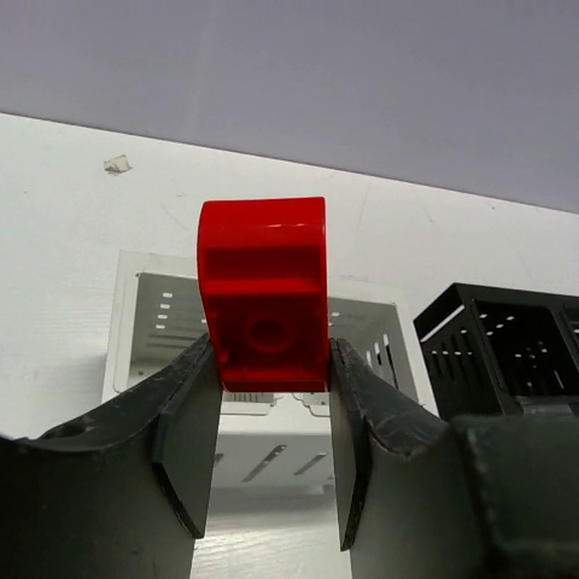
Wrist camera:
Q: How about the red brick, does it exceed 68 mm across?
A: No
